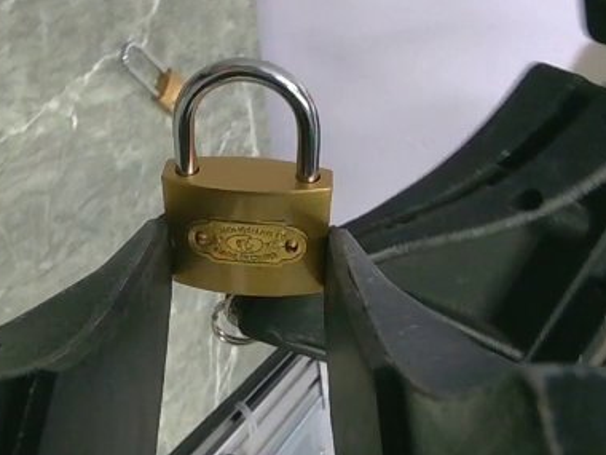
Check this for me: is the brass padlock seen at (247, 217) wider than 0.7 inches? Format: JSON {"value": true}
What displacement of the brass padlock seen at (247, 217), in camera-frame left/right, up/down and forward/back, would make it coincide with the shackle seen at (230, 71)? In inches, please. Use signs: + is right and up and forward. Format: JSON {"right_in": -0.1, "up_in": 1.2, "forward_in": -0.3}
